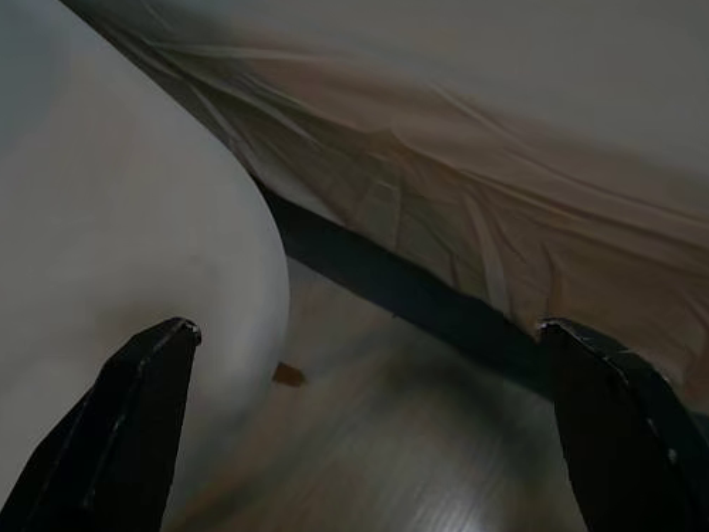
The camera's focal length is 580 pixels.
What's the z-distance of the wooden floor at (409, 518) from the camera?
0.729 meters.
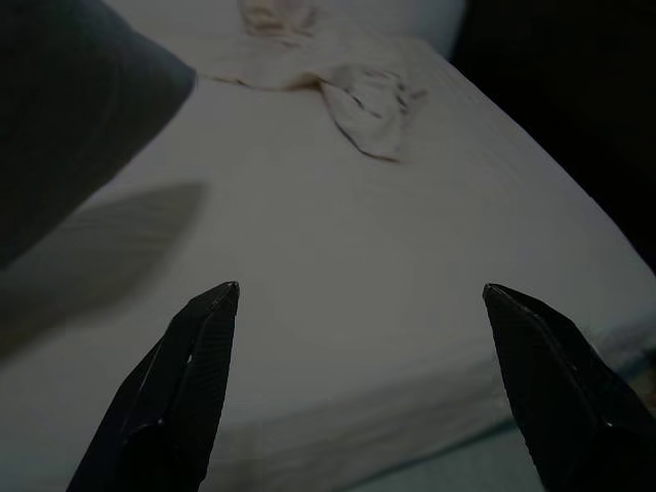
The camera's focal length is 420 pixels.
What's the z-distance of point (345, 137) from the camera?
0.716 meters.
